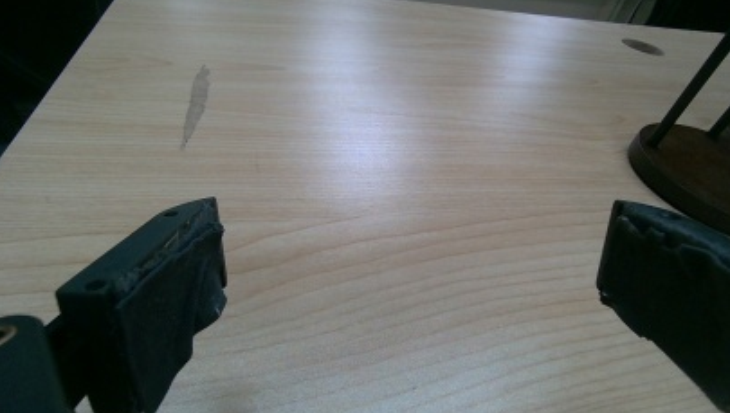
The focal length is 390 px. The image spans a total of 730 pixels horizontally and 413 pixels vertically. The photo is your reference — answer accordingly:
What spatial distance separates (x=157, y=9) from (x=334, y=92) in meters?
0.18

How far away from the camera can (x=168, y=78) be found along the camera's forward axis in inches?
9.51

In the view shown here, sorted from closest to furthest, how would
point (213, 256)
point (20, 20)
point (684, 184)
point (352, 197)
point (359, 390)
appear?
point (213, 256) → point (359, 390) → point (352, 197) → point (684, 184) → point (20, 20)

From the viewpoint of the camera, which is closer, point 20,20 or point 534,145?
point 534,145

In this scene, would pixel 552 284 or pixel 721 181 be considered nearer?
pixel 552 284

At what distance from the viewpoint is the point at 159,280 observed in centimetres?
6.6

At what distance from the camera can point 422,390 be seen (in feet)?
0.40

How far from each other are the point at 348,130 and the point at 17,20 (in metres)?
1.18

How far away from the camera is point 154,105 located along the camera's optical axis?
0.717 ft

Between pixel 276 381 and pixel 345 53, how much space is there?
259mm

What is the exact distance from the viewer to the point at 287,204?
0.17 metres

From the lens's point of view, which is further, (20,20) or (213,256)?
(20,20)

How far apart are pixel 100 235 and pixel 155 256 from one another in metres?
0.10

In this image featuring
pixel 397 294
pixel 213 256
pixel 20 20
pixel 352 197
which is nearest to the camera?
pixel 213 256

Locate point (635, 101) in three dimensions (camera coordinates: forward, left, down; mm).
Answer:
(325, -229, -88)

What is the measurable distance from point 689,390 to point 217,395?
15.8 centimetres

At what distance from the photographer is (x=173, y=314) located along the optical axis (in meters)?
0.07

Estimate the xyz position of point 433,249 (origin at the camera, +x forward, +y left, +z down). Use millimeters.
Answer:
(167, -29, 18)

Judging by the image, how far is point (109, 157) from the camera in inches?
7.13

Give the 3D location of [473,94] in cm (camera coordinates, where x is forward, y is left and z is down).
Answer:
(28.7, -8.0, -8.2)

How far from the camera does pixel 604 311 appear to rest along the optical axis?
0.507ft

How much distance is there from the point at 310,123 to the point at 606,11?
1.94 meters

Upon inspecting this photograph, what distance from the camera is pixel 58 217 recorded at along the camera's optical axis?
15.2 centimetres
